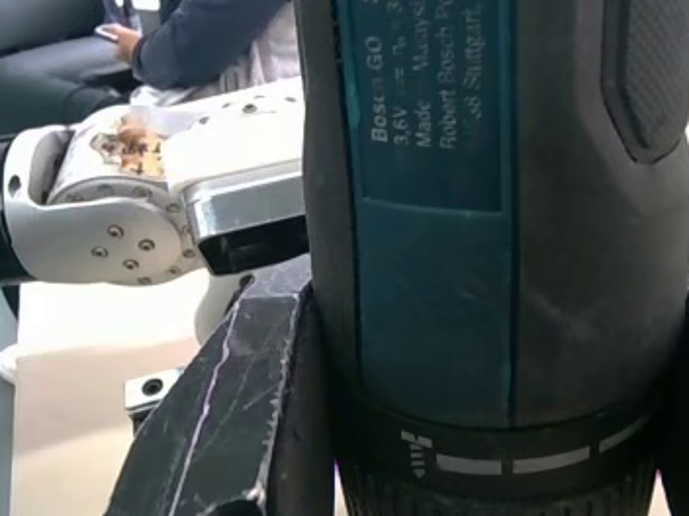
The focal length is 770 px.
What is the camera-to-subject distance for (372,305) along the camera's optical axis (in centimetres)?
6.8

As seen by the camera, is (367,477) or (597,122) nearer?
(597,122)

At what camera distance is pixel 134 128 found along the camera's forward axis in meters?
0.274

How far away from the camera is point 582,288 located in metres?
0.062

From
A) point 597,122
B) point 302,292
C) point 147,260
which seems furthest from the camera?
point 147,260

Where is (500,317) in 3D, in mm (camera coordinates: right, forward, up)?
(13, 63, -5)

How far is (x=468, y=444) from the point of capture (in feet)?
0.231

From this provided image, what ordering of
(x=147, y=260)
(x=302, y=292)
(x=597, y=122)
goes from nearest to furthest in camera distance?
(x=597, y=122)
(x=302, y=292)
(x=147, y=260)

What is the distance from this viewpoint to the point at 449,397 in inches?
2.70

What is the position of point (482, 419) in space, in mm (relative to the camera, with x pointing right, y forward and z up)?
(12, 68, -14)

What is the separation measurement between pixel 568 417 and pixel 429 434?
13 millimetres

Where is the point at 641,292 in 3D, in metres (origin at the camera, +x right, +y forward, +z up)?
(0.026, 0.064, -0.003)

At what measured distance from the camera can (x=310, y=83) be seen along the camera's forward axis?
65mm

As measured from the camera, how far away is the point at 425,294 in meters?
0.065

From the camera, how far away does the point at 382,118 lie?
0.200 feet

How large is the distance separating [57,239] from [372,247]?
0.227 metres

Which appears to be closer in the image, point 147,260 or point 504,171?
point 504,171

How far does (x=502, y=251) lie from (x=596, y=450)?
24mm

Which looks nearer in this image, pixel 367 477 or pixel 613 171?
pixel 613 171

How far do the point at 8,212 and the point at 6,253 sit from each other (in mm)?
16

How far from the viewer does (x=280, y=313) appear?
7.6 cm

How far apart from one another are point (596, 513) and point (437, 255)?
1.31 inches

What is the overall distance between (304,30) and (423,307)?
26 millimetres
